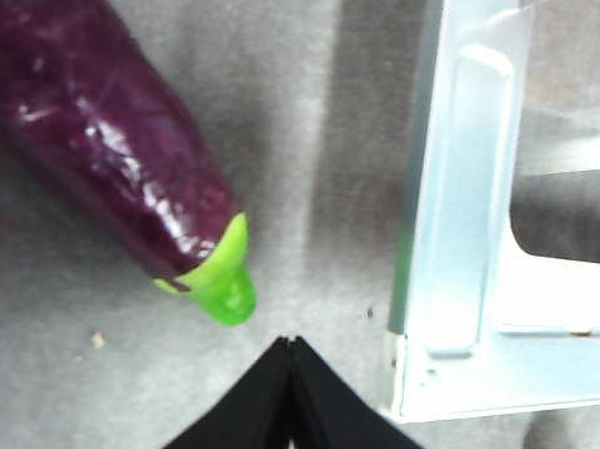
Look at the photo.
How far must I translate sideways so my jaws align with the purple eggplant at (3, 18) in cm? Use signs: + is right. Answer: -4.8
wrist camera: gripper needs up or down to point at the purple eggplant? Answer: up
